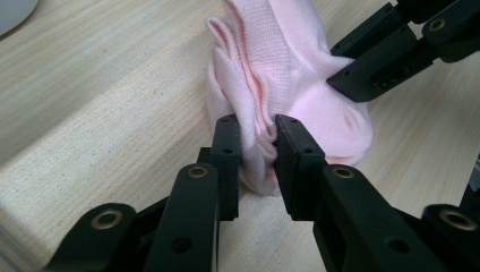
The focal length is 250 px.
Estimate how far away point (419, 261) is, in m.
0.045
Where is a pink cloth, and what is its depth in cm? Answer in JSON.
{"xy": [272, 66], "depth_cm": 9.9}
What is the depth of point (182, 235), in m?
0.051
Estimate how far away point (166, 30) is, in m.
0.126
